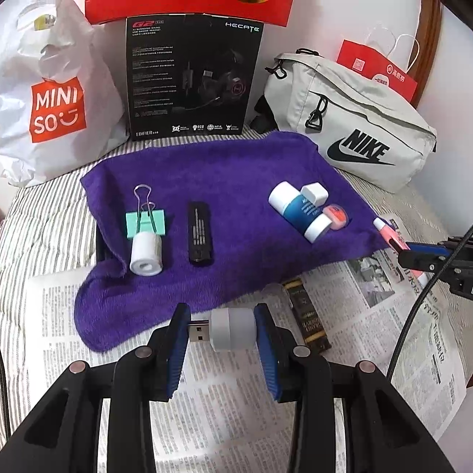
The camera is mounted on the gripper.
Query: In the real world, how wide is the black stick, in cm? Round it.
Result: 2
Query: Estimate the camera's range to the white roll. Answer in cm. Round it.
Result: 19
Query: Which object has the greater depth, the black-and-gold tube or the blue-and-white bottle?
Result: blue-and-white bottle
Query: how far is the black stick seen at [200, 233] from the green binder clip seen at [145, 223] in real life
Answer in cm. Round it.
Result: 6
Query: Find the real distance, not the image one, between the newspaper seen at [225, 400] and the black headset box seen at [190, 73]. Answer in cm. Round it.
Result: 42
